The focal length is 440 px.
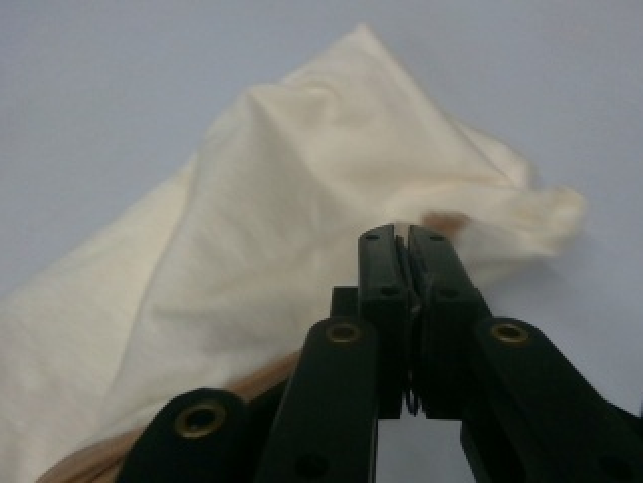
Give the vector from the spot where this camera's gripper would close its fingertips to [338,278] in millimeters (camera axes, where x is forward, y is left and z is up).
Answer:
(47, 12, -7)

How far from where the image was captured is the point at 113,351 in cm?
15.0

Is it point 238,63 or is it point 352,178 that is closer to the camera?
point 352,178

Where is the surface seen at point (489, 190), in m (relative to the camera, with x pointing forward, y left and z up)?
(0.157, -0.062, 0.019)

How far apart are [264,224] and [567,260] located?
0.120 m

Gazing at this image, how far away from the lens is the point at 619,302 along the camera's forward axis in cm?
15.9

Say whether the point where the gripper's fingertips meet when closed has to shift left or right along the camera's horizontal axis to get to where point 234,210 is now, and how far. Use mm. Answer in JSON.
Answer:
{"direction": "left", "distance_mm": 47}

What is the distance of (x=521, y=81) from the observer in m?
0.211

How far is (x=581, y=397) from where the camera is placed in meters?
0.055

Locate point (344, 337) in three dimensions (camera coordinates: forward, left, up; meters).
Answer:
(0.075, -0.004, -0.016)

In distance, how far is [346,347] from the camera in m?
0.070

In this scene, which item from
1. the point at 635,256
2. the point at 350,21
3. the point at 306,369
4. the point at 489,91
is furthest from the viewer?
the point at 350,21

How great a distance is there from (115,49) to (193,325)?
0.186 m

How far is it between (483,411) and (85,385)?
0.119 m

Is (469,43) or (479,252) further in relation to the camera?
(469,43)

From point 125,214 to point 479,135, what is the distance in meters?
0.155

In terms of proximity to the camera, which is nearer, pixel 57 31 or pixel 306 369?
pixel 306 369

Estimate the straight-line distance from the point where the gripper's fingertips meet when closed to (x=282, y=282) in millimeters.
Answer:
46

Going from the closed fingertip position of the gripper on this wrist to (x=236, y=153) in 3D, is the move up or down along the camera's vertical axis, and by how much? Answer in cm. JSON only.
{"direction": "up", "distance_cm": 3.9}

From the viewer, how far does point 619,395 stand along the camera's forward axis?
14.5 centimetres

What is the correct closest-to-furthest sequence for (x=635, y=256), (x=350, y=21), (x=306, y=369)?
(x=306, y=369) → (x=635, y=256) → (x=350, y=21)

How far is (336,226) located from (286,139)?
39mm

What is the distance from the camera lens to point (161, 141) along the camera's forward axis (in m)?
0.209

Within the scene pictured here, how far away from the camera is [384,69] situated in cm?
18.5

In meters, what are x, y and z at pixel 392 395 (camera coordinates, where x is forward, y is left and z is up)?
(0.081, -0.013, -0.029)

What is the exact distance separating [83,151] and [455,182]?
0.168 m

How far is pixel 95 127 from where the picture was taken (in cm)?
21.6
